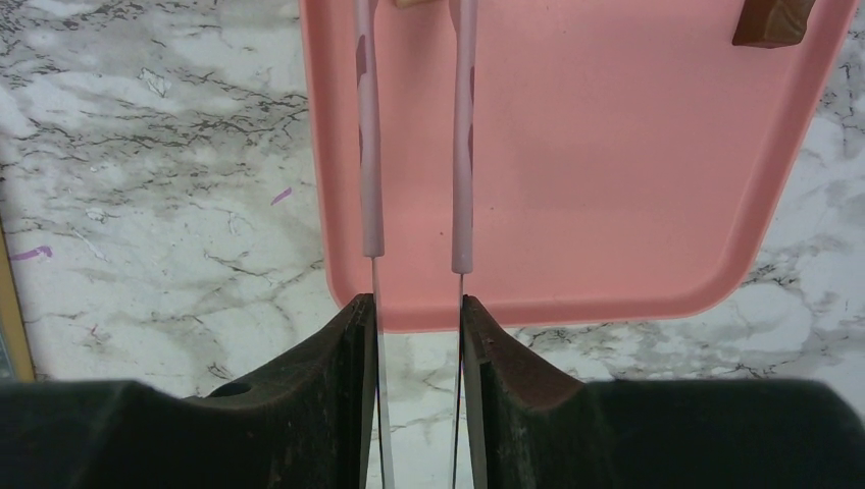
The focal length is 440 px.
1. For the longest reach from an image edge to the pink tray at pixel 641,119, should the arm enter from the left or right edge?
left
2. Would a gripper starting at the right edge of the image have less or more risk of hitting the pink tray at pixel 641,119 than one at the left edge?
more
